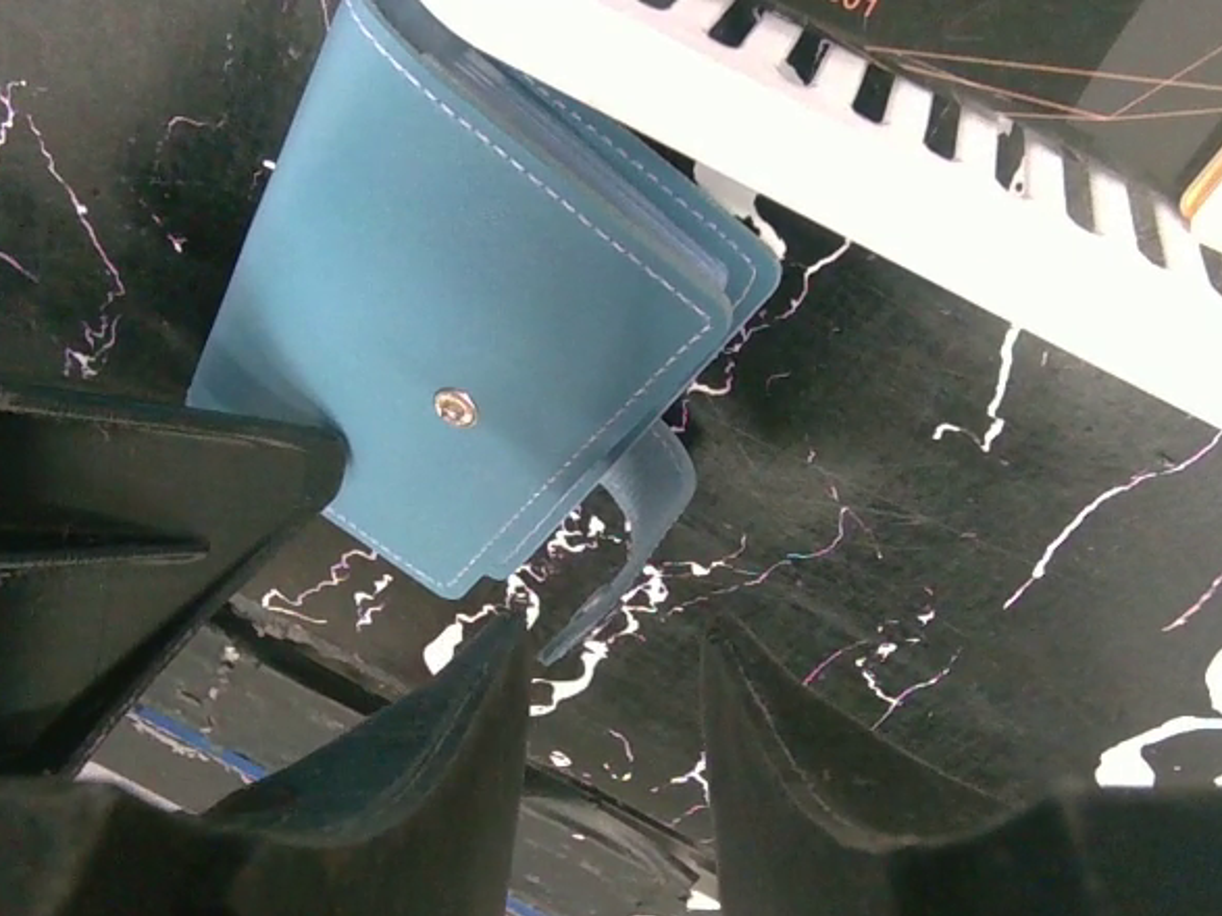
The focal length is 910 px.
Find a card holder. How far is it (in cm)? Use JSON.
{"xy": [496, 286], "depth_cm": 13.9}
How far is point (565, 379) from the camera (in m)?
0.145
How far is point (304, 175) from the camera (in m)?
0.138
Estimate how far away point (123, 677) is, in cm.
14.5
